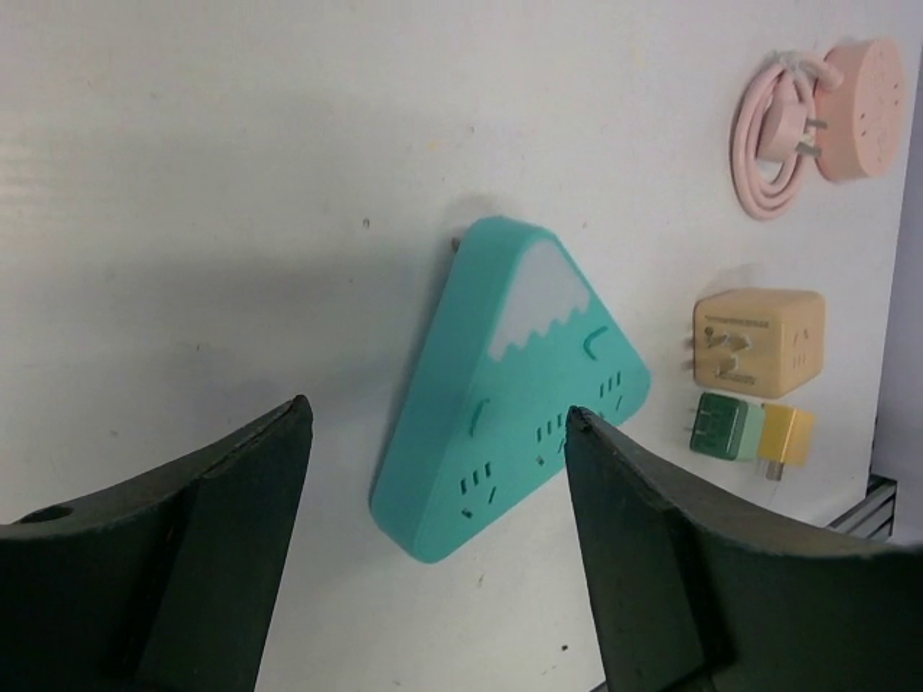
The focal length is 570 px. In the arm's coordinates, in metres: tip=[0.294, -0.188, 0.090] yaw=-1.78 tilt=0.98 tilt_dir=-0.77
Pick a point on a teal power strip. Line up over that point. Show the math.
Teal power strip: at (524, 346)
Where the gripper would land: (314, 378)
Error right in the picture ≈ 0.065 m
Error up in the picture ≈ 0.012 m
Picture right, in the arm's axes = (cos(yaw), sin(yaw)) = (cos(-1.78), sin(-1.78)) = (-0.208, -0.978)
Picture up, in the arm's axes = (-sin(yaw), cos(yaw)) = (0.978, -0.208)
Move = error right × picture right + error up × picture up = 0.065 × (-0.208, -0.978) + 0.012 × (0.978, -0.208) = (-0.002, -0.066) m
Goal = tip + move = (0.294, -0.188) + (-0.002, -0.066) = (0.292, -0.254) m
Length of the move = √((-0.002)² + (-0.066)²) = 0.066 m
Already lined up (within 0.02 m)? 0.066 ≥ 0.02, so no
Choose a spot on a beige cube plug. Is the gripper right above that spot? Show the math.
Beige cube plug: at (757, 342)
Where the gripper would land: (314, 378)
Error right in the picture ≈ 0.253 m
Error up in the picture ≈ 0.006 m
Picture right, in the arm's axes = (cos(yaw), sin(yaw)) = (cos(-1.78), sin(-1.78)) = (-0.208, -0.978)
Picture up, in the arm's axes = (-sin(yaw), cos(yaw)) = (0.978, -0.208)
Move = error right × picture right + error up × picture up = 0.253 × (-0.208, -0.978) + 0.006 × (0.978, -0.208) = (-0.047, -0.249) m
Goal = tip + move = (0.294, -0.188) + (-0.047, -0.249) = (0.247, -0.437) m
Length of the move = √((-0.047)² + (-0.249)²) = 0.253 m
Lined up (within 0.02 m)? 0.253 ≥ 0.02, so no
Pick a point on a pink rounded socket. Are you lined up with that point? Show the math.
Pink rounded socket: at (863, 111)
Where the gripper would land: (314, 378)
Error right in the picture ≈ 0.406 m
Error up in the picture ≈ 0.167 m
Picture right, in the arm's axes = (cos(yaw), sin(yaw)) = (cos(-1.78), sin(-1.78)) = (-0.208, -0.978)
Picture up, in the arm's axes = (-sin(yaw), cos(yaw)) = (0.978, -0.208)
Move = error right × picture right + error up × picture up = 0.406 × (-0.208, -0.978) + 0.167 × (0.978, -0.208) = (0.079, -0.432) m
Goal = tip + move = (0.294, -0.188) + (0.079, -0.432) = (0.373, -0.620) m
Length of the move = √(0.079² + (-0.432)²) = 0.439 m
Lined up (within 0.02 m)? 0.439 ≥ 0.02, so no
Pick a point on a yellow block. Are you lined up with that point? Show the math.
Yellow block: at (786, 431)
Where the gripper would land: (314, 378)
Error right in the picture ≈ 0.358 m
Error up in the picture ≈ -0.067 m
Picture right, in the arm's axes = (cos(yaw), sin(yaw)) = (cos(-1.78), sin(-1.78)) = (-0.208, -0.978)
Picture up, in the arm's axes = (-sin(yaw), cos(yaw)) = (0.978, -0.208)
Move = error right × picture right + error up × picture up = 0.358 × (-0.208, -0.978) + (-0.067) × (0.978, -0.208) = (-0.140, -0.336) m
Goal = tip + move = (0.294, -0.188) + (-0.140, -0.336) = (0.154, -0.524) m
Length of the move = √((-0.140)² + (-0.336)²) = 0.364 m
Lined up (within 0.02 m)? 0.364 ≥ 0.02, so no
